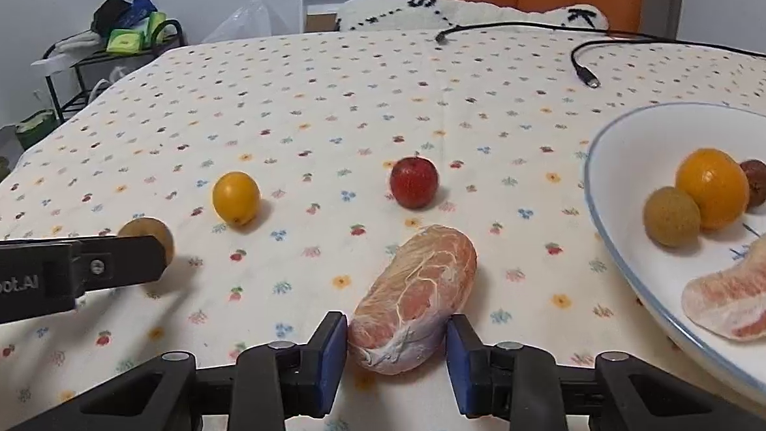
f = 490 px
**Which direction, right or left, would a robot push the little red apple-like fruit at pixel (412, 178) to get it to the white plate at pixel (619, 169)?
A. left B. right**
B. right

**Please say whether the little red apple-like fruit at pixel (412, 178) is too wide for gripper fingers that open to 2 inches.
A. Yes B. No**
B. No

